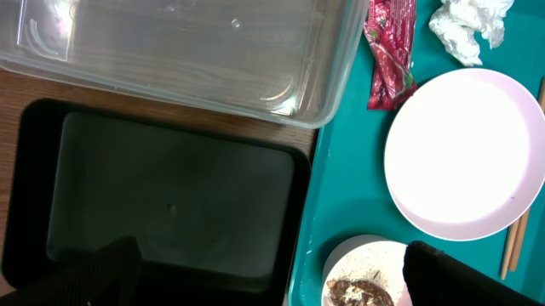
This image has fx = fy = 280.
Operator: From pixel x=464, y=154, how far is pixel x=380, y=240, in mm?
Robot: approx. 139 mm
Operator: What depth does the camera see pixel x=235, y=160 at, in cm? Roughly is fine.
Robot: approx. 30 cm
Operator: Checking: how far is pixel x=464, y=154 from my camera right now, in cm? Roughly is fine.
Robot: approx. 31 cm
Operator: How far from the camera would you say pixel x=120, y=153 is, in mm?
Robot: approx. 296 mm
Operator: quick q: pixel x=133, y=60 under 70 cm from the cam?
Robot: yes
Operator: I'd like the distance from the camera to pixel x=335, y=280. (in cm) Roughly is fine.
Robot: approx. 30 cm
